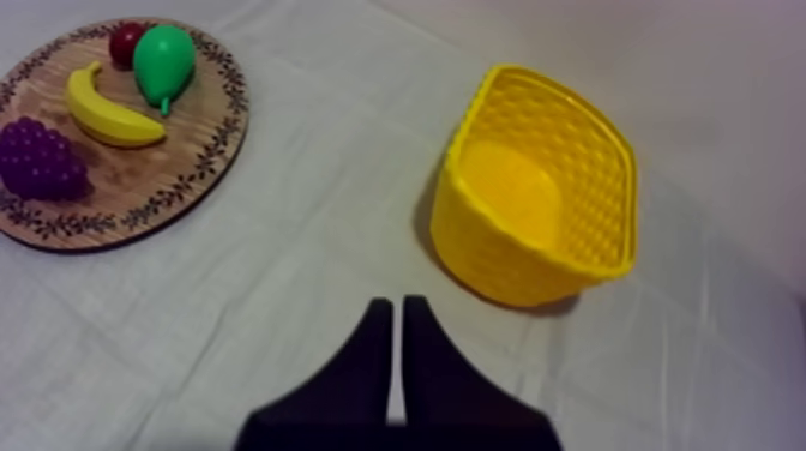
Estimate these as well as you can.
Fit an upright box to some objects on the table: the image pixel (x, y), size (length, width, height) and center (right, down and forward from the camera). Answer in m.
yellow plastic basket: [534, 204]; [0.220, 0.182, 0.106]; [0.123, -0.035, 0.428] m

